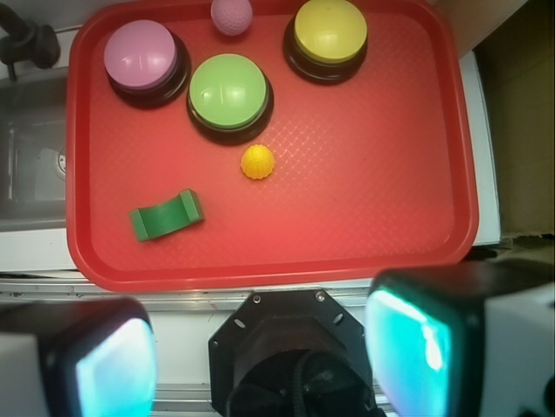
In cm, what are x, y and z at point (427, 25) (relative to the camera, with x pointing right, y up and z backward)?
(19.4, 22.2, -31.7)

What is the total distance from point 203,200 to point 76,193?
134mm

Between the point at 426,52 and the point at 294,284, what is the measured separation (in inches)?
12.16

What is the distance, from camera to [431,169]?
0.312 m

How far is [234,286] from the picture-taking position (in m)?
0.286

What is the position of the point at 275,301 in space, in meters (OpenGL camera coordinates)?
(0.011, -0.087, -0.278)

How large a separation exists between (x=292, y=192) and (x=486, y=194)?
0.759 feet

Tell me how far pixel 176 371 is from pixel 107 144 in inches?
10.03

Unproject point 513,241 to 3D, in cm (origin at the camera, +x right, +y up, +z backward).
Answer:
(29.7, -3.5, -31.7)

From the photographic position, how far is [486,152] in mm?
324

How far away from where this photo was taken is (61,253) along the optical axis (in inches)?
11.92

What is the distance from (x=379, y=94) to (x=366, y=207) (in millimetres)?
129

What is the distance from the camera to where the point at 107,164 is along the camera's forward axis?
30.5cm

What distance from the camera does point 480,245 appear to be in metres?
0.319

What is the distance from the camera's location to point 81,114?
0.301 m

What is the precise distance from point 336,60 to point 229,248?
226 mm

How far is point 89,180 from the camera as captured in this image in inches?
11.99

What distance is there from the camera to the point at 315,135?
0.312 meters
